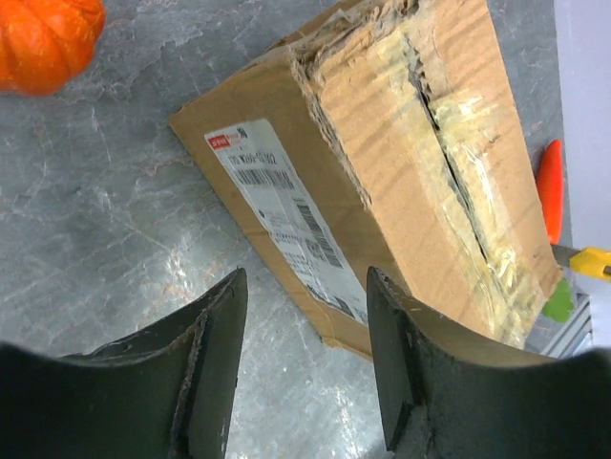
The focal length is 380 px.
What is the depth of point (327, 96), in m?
0.122
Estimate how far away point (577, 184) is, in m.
0.621
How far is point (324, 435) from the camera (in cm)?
30.3
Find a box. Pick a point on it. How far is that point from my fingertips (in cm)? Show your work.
Where the fingertips would meet: pixel (305, 279), depth ≈ 14.9 cm
Box: pixel (364, 145), depth ≈ 13.3 cm
Ahead = object depth − fingertip depth = 13.3 − 14.9 = -1.6 cm
Right of the fingertips ≈ 2.1 cm
Down from the fingertips ≈ -4.9 cm
Distance = √(ahead² + right² + down²) = √((-1.6)² + 2.1² + (-4.9)²) = 5.6 cm
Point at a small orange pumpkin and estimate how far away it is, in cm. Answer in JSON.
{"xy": [48, 35], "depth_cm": 14.3}
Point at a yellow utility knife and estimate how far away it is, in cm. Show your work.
Pixel: (590, 262)
Edge pixels: (578, 273), (585, 249)
Size in pixels = √((585 − 578)² + (273 − 249)²) = 25 px
Real size ≈ 1.6 cm
Depth = focal length × real size ÷ size in pixels = 380 × 1.6 ÷ 25 = 24.3 cm
